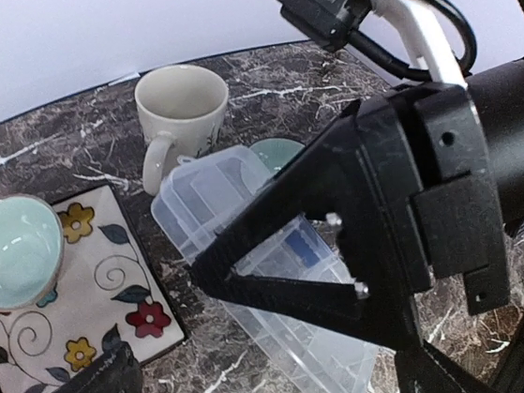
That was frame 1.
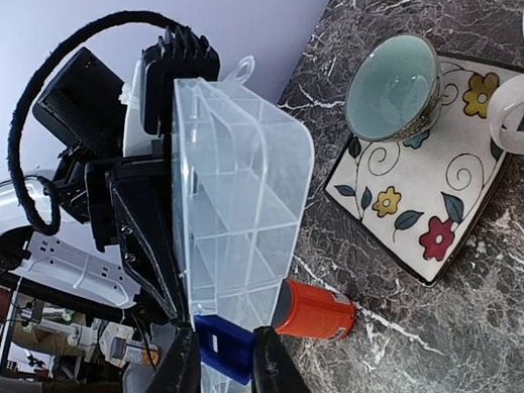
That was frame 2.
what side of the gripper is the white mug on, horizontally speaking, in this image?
Right
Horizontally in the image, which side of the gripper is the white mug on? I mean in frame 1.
Left
